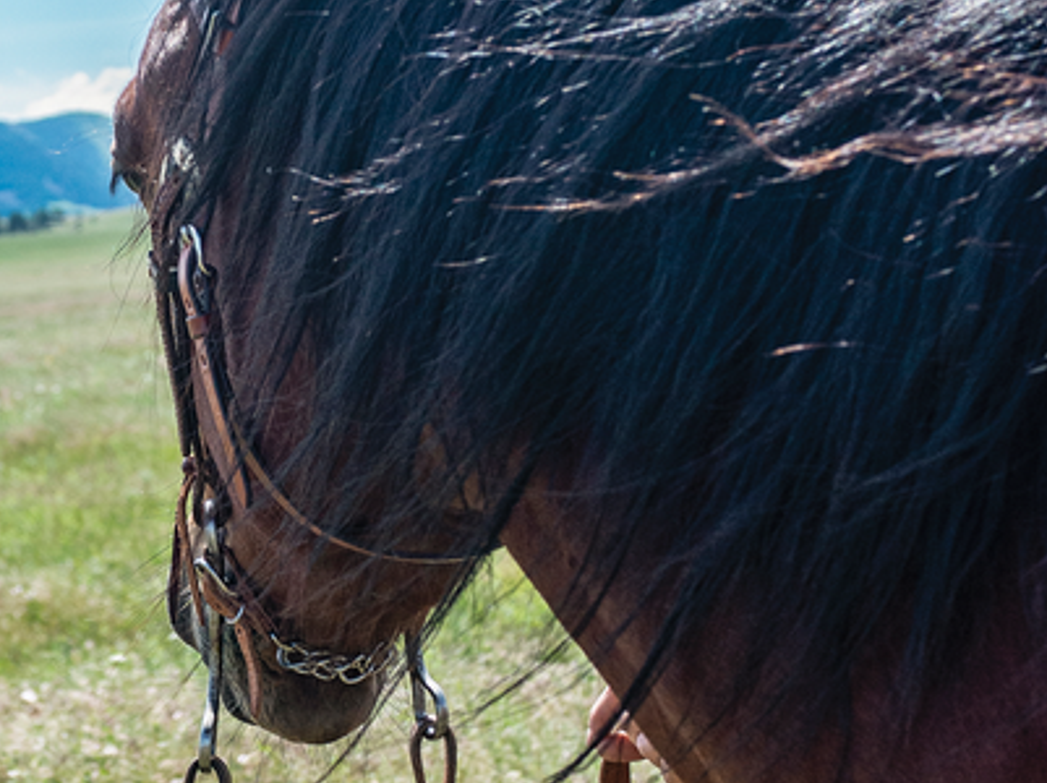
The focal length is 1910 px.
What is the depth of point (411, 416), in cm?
103.2
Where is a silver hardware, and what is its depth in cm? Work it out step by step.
Location: (210, 692)
Edges: (207, 771), (215, 612)
Apparent size = √((215 − 207)² + (771 − 612)²) = 159 px
Physical size ≈ 10.9 cm
Depth = focal length × physical size / apparent size = 1910 × 10.9 / 159 = 130.9 cm
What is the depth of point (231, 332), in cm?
116.7
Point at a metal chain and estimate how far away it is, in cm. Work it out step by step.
Location: (332, 661)
Edges: (275, 656), (392, 664)
Apparent size = √((392 − 275)² + (664 − 656)²) = 117 px
Physical size ≈ 7.9 cm
Depth = focal length × physical size / apparent size = 1910 × 7.9 / 117 = 129.0 cm
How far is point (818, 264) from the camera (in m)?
0.947
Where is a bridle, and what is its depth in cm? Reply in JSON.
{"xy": [236, 450], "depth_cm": 118.4}
